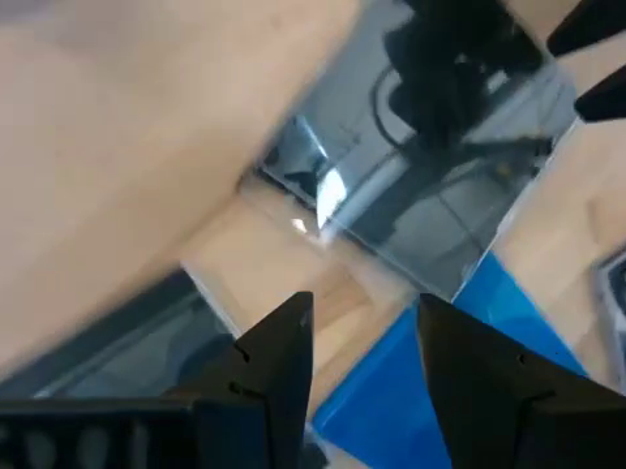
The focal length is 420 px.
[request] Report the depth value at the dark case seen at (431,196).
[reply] roughly 22 cm
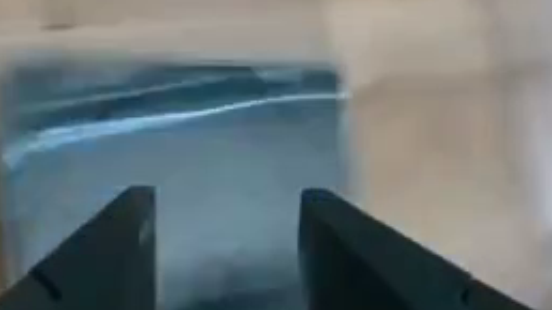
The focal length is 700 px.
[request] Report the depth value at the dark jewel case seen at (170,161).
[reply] roughly 21 cm
